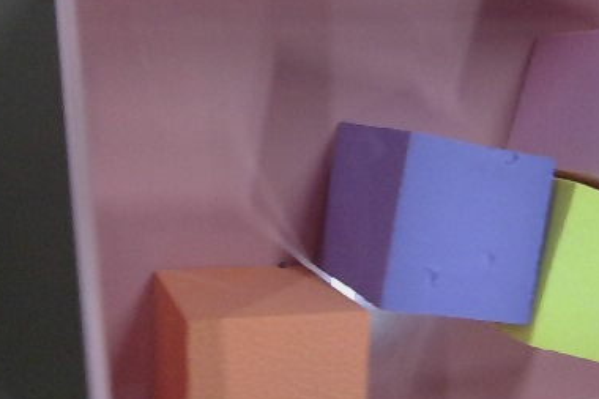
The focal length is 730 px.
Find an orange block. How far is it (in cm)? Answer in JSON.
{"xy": [262, 347], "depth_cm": 22.5}
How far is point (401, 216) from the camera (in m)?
0.25
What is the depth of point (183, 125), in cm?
27.8
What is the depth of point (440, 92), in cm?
31.5
